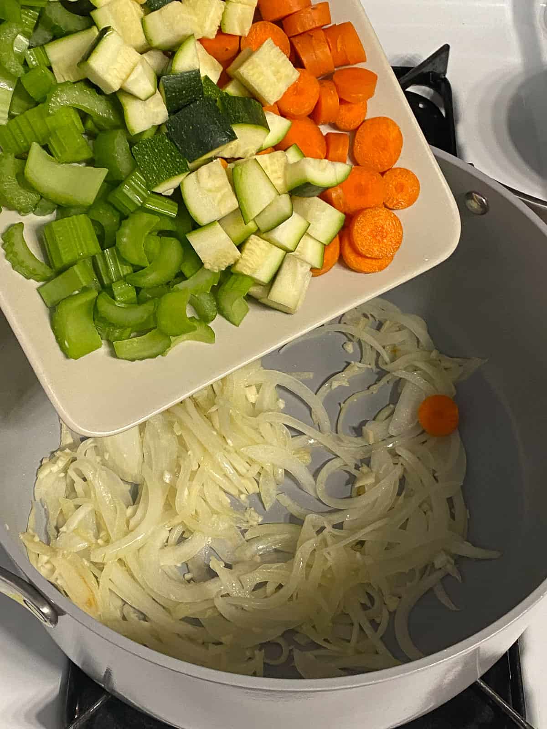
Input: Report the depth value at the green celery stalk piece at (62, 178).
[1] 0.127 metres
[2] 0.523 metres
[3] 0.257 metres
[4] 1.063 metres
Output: 2
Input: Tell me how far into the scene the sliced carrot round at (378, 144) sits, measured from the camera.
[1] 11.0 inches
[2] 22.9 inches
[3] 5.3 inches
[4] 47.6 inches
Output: 2
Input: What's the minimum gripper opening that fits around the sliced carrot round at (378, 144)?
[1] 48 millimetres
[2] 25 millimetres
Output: 2
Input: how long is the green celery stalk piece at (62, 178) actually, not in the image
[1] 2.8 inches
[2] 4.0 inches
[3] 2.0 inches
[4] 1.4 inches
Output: 4
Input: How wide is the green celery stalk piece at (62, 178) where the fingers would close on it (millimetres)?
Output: 19 millimetres
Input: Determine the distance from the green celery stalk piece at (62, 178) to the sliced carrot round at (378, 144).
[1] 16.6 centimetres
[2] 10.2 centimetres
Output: 1
